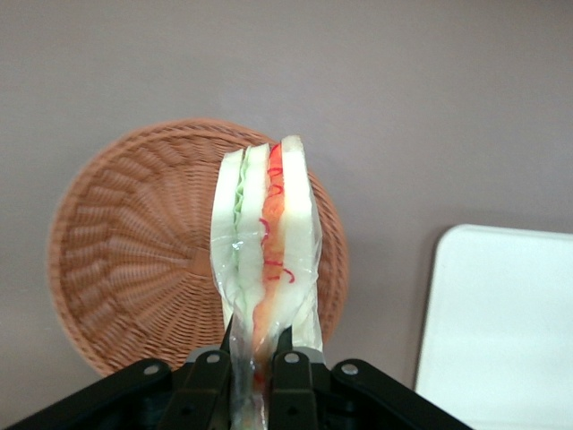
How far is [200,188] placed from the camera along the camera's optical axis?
1.217 ft

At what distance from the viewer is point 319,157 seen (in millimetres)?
391

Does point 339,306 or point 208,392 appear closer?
point 208,392

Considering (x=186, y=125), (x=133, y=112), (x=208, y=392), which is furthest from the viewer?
(x=133, y=112)

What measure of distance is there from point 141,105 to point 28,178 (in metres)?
0.15

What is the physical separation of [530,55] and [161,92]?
1.368 feet

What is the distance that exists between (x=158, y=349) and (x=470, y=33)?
0.50m

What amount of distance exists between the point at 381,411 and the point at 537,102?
447mm

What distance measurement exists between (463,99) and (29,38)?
1.556 ft

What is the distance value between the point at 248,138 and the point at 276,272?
0.21 metres

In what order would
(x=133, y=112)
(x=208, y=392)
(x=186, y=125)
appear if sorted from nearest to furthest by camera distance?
1. (x=208, y=392)
2. (x=186, y=125)
3. (x=133, y=112)

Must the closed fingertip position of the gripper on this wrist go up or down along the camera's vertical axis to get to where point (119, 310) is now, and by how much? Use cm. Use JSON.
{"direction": "down", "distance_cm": 4.8}

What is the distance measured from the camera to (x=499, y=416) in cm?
43.6

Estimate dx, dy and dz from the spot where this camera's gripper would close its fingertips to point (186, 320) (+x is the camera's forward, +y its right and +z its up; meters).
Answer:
(0.224, -0.102, -0.060)

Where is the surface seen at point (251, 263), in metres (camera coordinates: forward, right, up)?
(0.147, -0.016, -0.019)

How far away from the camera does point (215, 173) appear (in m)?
0.37

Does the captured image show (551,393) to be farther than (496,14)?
Yes

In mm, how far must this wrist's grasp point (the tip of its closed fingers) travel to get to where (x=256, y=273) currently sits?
36

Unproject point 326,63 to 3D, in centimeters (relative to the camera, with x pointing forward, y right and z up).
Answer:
(38.1, 4.1, 17.2)

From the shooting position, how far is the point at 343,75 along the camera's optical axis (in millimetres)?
384

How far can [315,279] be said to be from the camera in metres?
0.15

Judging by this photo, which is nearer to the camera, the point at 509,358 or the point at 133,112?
the point at 133,112

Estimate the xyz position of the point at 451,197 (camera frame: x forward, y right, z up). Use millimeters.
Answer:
(406, 191, 26)

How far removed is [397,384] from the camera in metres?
0.10

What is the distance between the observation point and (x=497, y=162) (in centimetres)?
40.5

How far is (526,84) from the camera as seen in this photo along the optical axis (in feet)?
1.30

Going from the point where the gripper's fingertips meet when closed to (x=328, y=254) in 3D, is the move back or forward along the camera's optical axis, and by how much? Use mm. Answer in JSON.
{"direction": "forward", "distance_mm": 187}
